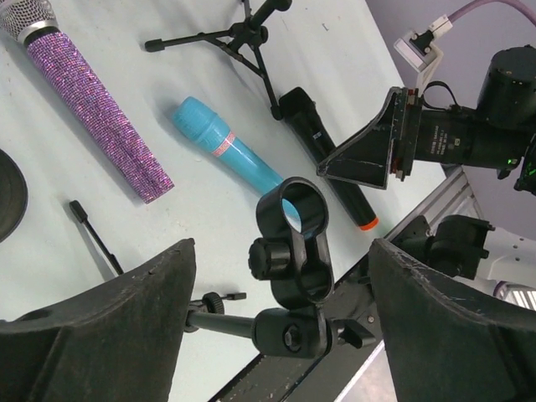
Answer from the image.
**Give the straight-line distance between the light blue microphone seen at (x=198, y=121) and the tool tip. (Unit: metres) Roughly is fine. Leave out the unit.**
0.30

**Give the straight-line distance between the tripod leg seen at (x=156, y=45) and the tool tip. (Unit: metres) Roughly is fine. Leave out the unit.**
0.38

**Give the straight-line distance between the purple glitter microphone seen at (x=25, y=17) and the tool tip. (Unit: metres) Roughly is fine. Leave out the unit.**
0.35

